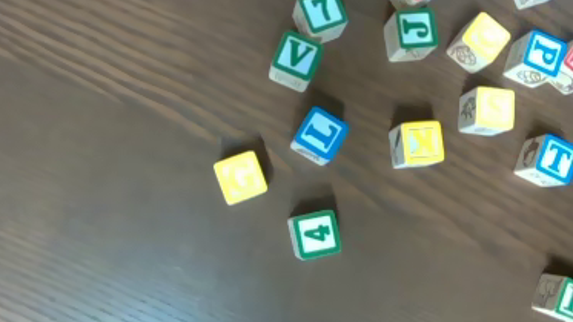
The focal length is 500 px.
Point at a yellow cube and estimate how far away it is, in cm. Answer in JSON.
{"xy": [240, 177], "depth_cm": 34.7}
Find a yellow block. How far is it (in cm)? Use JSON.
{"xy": [486, 34], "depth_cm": 37.7}
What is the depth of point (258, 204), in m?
0.378
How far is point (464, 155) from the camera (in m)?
0.400
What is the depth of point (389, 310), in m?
0.383
